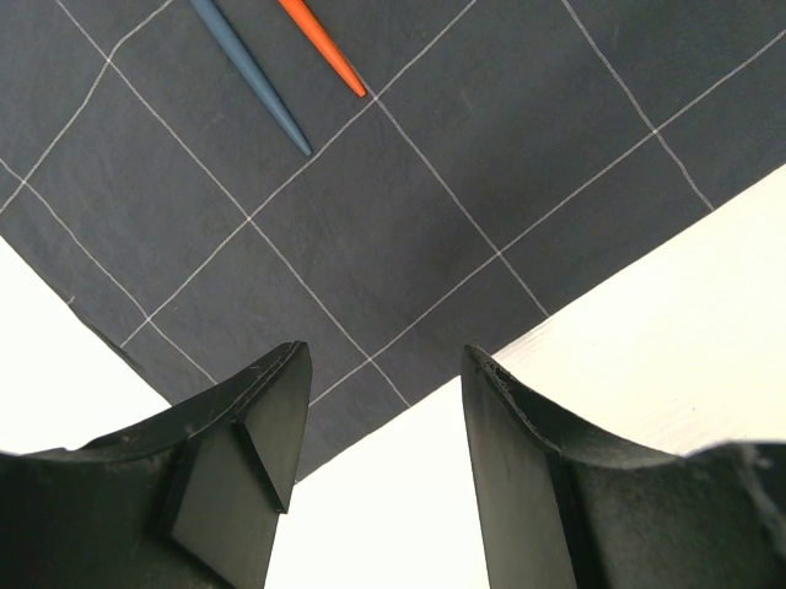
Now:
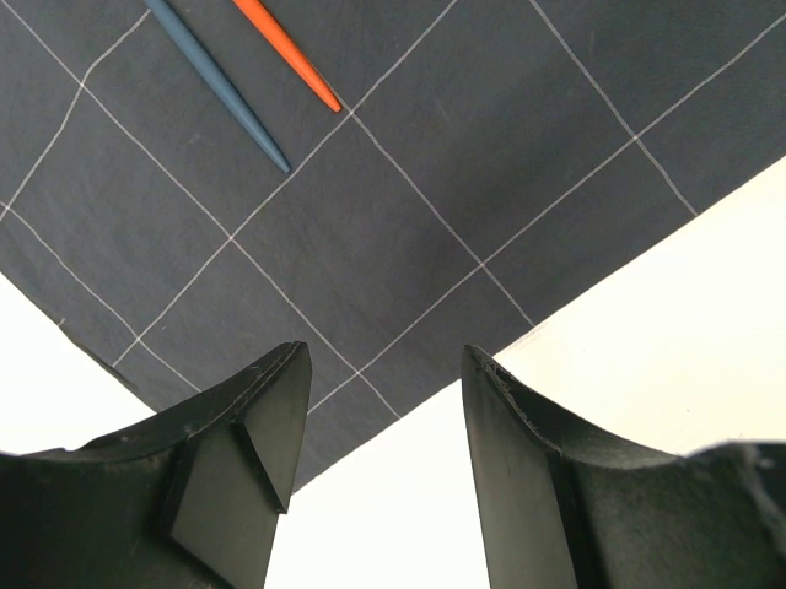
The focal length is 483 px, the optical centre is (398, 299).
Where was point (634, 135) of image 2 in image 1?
[654, 129]
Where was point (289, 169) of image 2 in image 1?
[310, 152]
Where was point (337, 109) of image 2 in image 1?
[361, 94]
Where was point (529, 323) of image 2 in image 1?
[544, 313]
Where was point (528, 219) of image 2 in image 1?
[547, 208]
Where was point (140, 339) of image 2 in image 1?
[150, 319]
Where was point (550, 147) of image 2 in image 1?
[571, 138]
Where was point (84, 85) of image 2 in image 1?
[110, 61]
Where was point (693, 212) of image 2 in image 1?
[709, 207]
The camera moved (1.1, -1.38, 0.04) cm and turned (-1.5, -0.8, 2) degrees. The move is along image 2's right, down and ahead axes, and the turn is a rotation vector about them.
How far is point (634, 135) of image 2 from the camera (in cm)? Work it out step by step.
Same point in image 1: (654, 129)
Lens distortion: small
Without the rotation = (654, 129) rotated by (1.5, 0.8, -2) degrees = (659, 104)
Shift in y = 104 - 135 = -31 px
Pixels from centre = 104 - 299 = -195 px
Depth = (focal length * move down - pixels from centre * move ahead) / shift = (483 * (-1.38) - (-195) * 0.04) / (-31) = (-666.54 - (-7.8)) / (-31) = -658.74 / (-31) = 21.2 cm
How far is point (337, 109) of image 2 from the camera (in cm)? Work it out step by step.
Same point in image 1: (361, 94)
Lens distortion: small
Without the rotation = (361, 94) rotated by (1.5, 0.8, -2) degrees = (360, 80)
Shift in y = 80 - 109 = -29 px
Pixels from centre = 80 - 299 = -219 px
Depth = (focal length * move down - pixels from centre * move ahead) / shift = (483 * (-1.38) - (-219) * 0.04) / (-29) = (-666.54 - (-8.76)) / (-29) = -657.78 / (-29) = 22.7 cm
